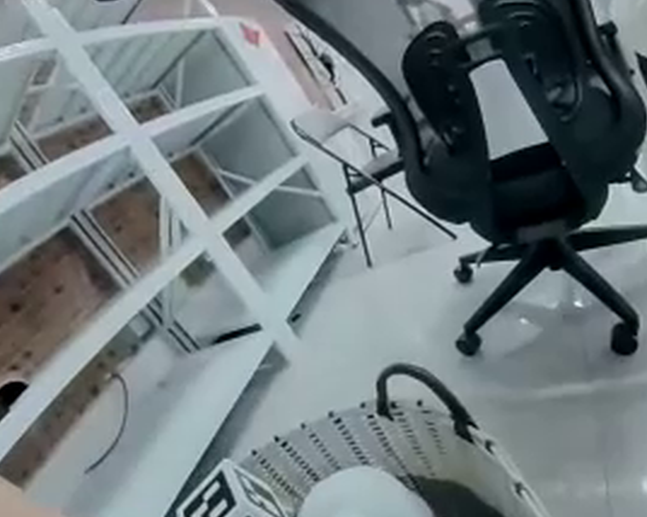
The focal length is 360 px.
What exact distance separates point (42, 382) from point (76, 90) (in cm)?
133.5

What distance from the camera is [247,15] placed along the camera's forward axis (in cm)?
350.7

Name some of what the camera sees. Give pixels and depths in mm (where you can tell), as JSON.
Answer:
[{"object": "black mesh office chair", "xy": [522, 97]}, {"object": "basket", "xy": [353, 440], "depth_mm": 391}]

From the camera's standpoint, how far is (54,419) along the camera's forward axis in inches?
42.84

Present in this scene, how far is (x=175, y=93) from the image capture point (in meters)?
2.062

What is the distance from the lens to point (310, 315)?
1.642 m

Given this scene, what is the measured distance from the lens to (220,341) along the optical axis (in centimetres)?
161.5

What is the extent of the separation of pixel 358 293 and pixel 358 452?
119.8 cm

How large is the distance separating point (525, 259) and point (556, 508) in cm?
59.5

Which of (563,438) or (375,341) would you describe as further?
(375,341)

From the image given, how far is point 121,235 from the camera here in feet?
5.312

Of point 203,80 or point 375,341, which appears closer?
point 375,341

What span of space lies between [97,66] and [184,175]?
2.610 feet

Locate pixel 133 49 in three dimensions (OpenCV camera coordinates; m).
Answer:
(-0.808, -0.970, 1.484)

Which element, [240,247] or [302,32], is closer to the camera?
[240,247]

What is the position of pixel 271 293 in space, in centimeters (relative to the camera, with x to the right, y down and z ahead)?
(-23.3, 15.4, 163.3)

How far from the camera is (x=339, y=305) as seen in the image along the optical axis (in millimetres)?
1580

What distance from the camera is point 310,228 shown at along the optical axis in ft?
7.283
